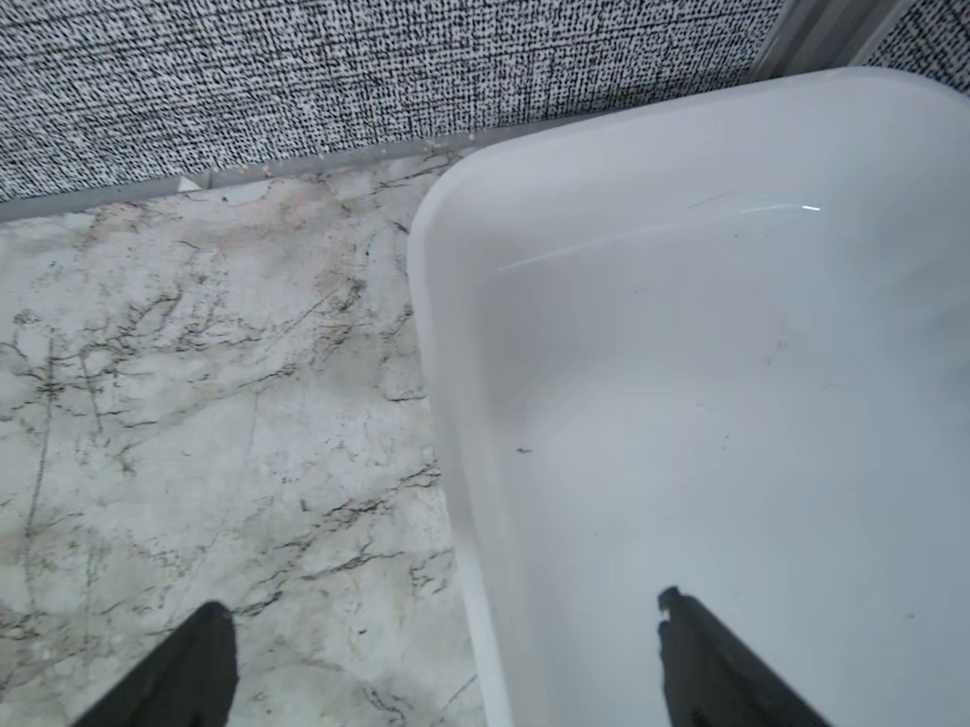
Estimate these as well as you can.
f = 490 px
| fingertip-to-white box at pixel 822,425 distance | 8.9 inches |
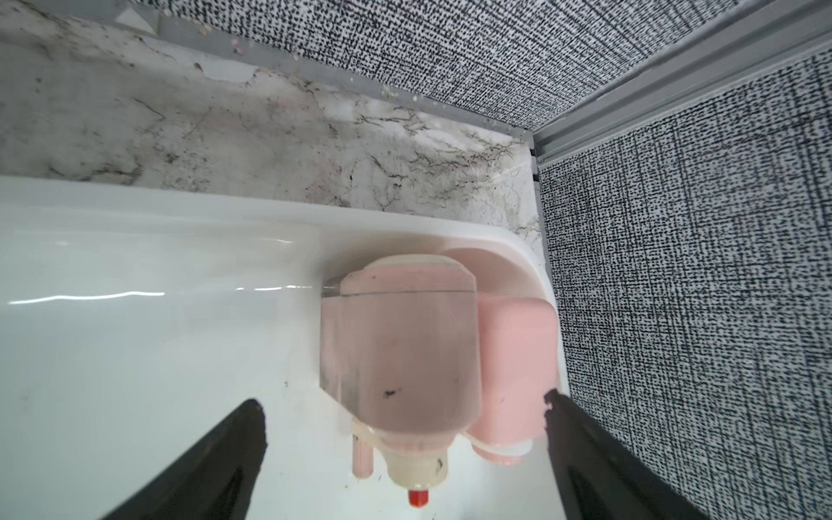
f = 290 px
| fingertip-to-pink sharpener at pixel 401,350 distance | 0.8 inches |
